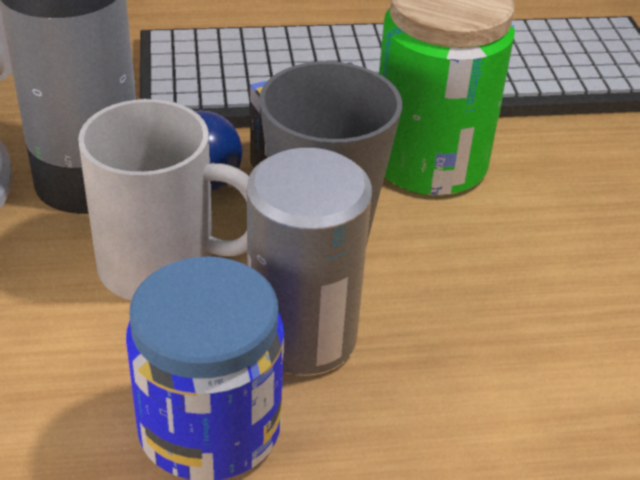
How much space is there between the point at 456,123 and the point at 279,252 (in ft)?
0.665

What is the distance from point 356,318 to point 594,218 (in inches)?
8.73

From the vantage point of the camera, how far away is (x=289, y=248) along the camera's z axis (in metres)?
0.520

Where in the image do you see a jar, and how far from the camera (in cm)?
(445,89), 65.2 cm

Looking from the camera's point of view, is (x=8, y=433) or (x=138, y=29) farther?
(x=138, y=29)

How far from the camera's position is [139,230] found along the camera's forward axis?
1.930 feet

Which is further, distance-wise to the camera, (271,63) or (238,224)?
(271,63)

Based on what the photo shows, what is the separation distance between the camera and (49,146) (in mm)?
653

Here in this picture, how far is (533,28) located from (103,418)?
516mm

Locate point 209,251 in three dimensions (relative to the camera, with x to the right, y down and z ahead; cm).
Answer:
(-6.9, 0.7, 63.2)

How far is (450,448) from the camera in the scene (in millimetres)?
556

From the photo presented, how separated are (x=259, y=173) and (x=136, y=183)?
0.255 ft

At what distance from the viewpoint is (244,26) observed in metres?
0.883

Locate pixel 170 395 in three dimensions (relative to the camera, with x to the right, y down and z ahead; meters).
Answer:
(-0.072, 0.075, 0.483)

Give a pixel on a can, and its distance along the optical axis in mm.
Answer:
(311, 251), 519 mm

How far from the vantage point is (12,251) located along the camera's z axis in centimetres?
65.8

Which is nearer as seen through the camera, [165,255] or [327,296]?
[327,296]

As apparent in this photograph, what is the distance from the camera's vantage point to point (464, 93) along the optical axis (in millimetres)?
656

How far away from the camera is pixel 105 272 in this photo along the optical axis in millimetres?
627
